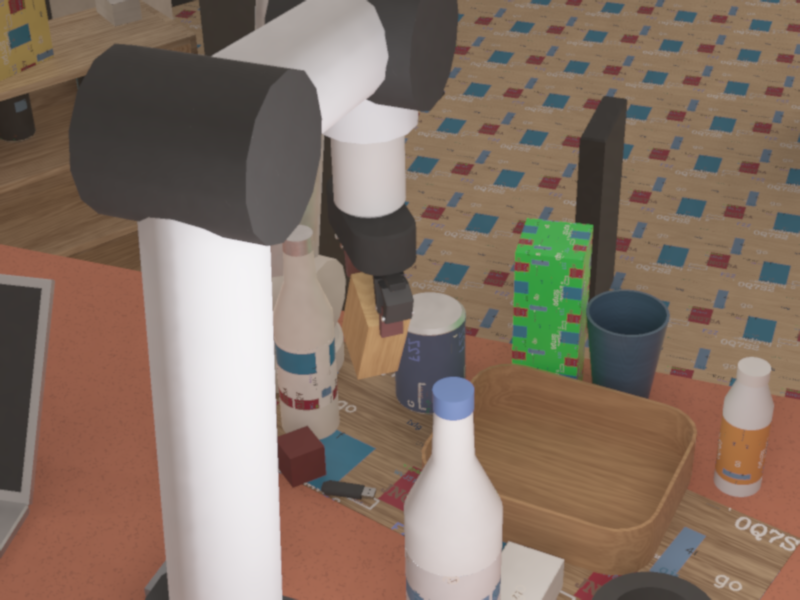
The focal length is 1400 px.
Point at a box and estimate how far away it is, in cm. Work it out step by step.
Position in the image: (551, 296)
Endpoints: (545, 370), (555, 221)
Apparent span = sqrt((555 - 545)**2 + (370 - 221)**2) = 149 px
Actual span ~ 15.4 cm
Depth = focal length * actual span / apparent span = 1400 * 15.4 / 149 = 144.7 cm
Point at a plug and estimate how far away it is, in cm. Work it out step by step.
Position in the image: (348, 490)
Endpoints: (321, 486), (374, 494)
Apparent span = sqrt((374 - 321)**2 + (494 - 486)**2) = 54 px
Actual span ~ 5.3 cm
Depth = focal length * actual span / apparent span = 1400 * 5.3 / 54 = 137.4 cm
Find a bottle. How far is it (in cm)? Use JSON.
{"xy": [305, 342], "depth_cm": 136.4}
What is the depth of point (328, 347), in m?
1.38
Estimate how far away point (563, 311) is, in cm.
139.5
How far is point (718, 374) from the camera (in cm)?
297.4
